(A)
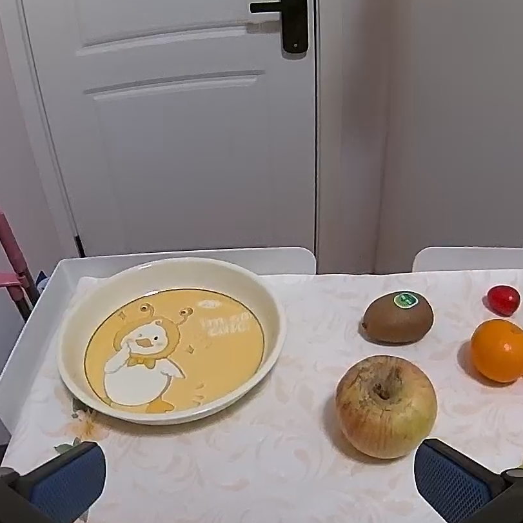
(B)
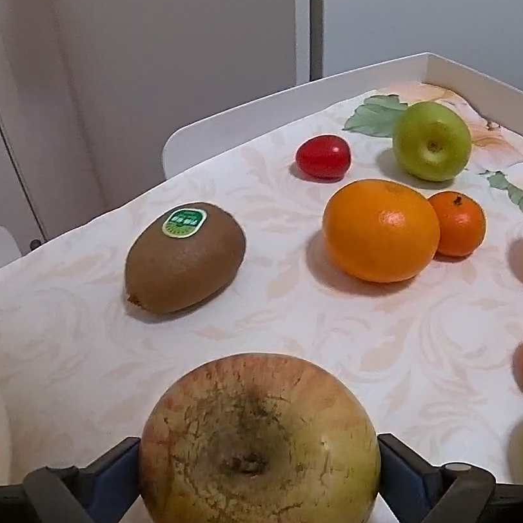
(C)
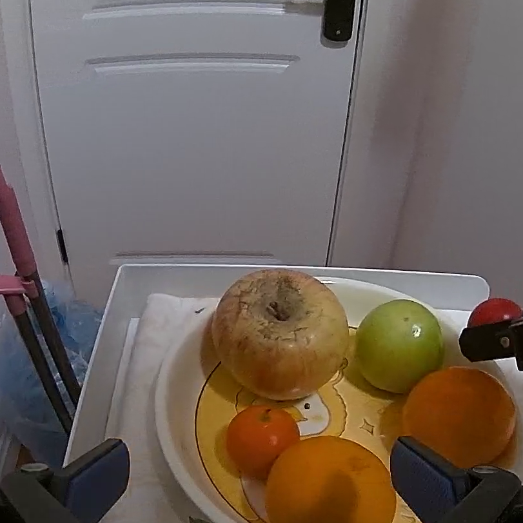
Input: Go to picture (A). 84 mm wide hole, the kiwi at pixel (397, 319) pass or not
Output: yes
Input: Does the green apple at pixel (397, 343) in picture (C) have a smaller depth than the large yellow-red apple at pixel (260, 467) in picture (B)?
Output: no
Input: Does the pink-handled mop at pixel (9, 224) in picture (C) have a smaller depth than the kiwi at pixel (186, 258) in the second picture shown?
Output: no
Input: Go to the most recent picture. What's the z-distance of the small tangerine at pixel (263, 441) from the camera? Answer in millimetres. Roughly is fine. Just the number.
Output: 212
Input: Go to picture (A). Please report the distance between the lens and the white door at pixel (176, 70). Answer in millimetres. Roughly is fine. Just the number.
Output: 1056
